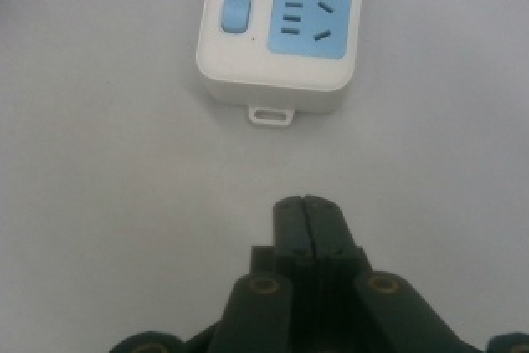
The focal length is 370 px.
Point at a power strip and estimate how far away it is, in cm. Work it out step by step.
Pixel: (277, 46)
Edges: (198, 63), (354, 63)
Apparent size = 354 - 198 = 156 px
Physical size: about 6.9 cm
Depth = focal length * physical size / apparent size = 370 * 6.9 / 156 = 16.4 cm
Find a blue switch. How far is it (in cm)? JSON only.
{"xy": [235, 22], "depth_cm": 16.3}
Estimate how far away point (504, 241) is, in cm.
17.5
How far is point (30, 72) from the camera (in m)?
0.194
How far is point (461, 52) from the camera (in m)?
0.188
